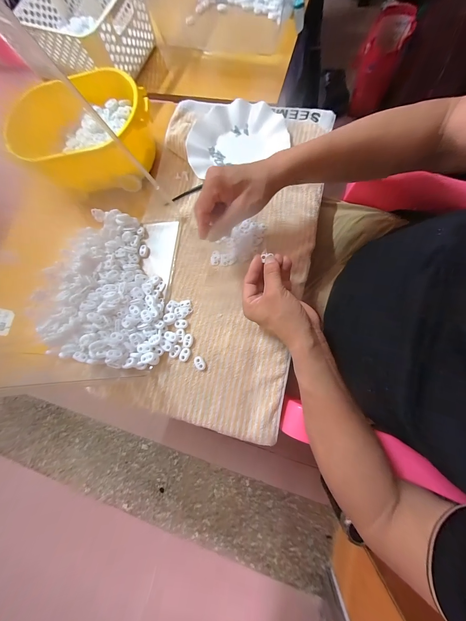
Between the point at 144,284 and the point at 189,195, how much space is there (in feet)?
0.635

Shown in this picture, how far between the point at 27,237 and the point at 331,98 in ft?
4.635

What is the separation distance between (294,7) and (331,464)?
2.862 feet

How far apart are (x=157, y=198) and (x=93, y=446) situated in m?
0.963

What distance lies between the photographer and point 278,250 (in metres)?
0.383

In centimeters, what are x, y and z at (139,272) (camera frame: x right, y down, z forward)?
(-16.3, -6.7, 39.3)

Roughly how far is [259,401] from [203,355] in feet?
0.372

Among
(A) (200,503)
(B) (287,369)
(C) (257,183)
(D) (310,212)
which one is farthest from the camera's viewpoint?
(A) (200,503)

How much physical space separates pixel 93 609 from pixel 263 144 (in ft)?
4.266

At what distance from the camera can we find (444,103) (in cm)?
27.7

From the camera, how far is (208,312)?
14.85 inches

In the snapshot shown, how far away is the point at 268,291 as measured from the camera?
11.02 inches

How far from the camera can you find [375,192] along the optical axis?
0.445 meters

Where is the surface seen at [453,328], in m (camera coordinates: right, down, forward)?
(0.337, 0.028, 0.343)

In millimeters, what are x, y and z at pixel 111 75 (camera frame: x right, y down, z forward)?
(-204, -393, 375)

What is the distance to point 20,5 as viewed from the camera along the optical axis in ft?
1.641

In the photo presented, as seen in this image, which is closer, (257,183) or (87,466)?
(257,183)

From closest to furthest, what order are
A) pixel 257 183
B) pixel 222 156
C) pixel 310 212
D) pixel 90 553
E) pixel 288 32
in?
pixel 257 183 → pixel 310 212 → pixel 222 156 → pixel 288 32 → pixel 90 553

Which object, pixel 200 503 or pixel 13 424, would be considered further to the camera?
pixel 13 424

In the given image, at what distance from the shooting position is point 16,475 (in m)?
1.041

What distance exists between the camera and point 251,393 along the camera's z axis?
0.344m

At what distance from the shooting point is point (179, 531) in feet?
2.477

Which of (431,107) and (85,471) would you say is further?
(85,471)
